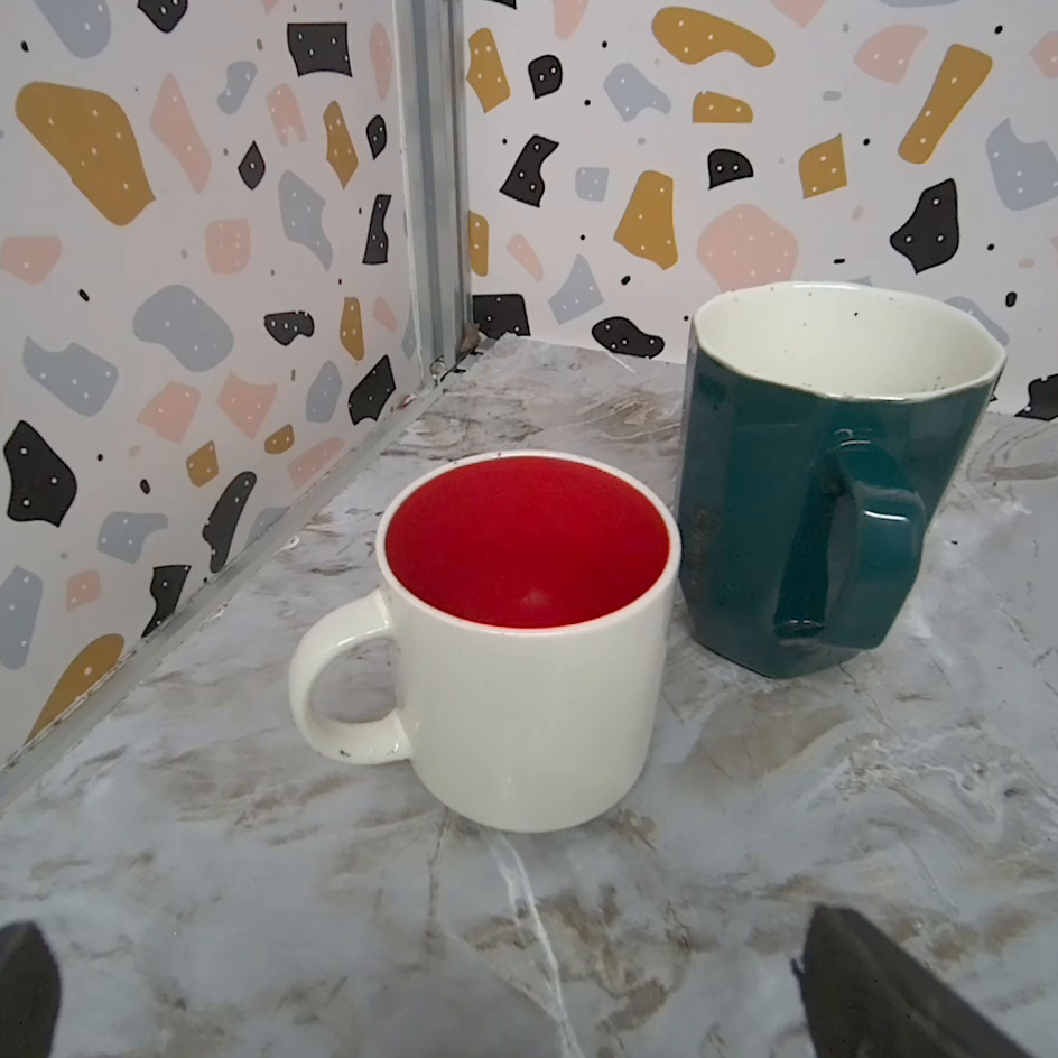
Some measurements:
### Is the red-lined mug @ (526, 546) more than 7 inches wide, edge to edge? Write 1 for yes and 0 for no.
0

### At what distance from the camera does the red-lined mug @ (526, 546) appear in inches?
9.9 inches

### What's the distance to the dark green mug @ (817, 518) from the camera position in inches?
8.5 inches

